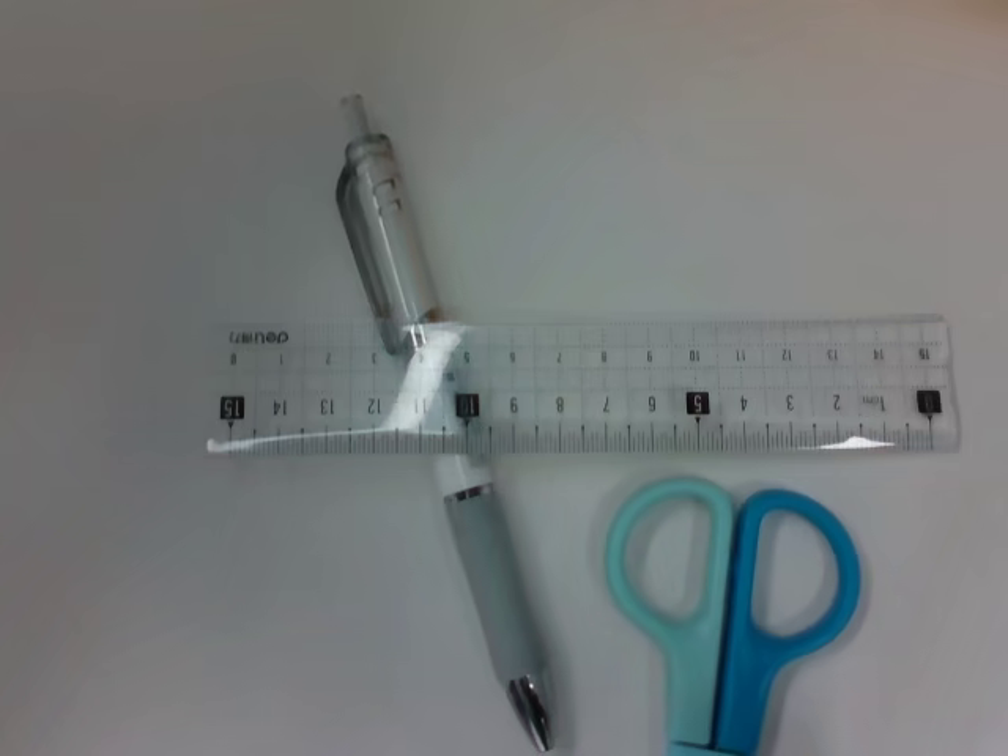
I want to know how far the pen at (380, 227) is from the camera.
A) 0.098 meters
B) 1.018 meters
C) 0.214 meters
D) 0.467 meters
C) 0.214 meters

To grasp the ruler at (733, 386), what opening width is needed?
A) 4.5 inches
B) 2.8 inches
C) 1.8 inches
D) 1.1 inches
D) 1.1 inches

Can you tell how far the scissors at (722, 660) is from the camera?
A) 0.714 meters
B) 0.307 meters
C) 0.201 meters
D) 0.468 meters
C) 0.201 meters

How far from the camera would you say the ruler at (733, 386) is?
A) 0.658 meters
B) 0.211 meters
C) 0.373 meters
B) 0.211 meters

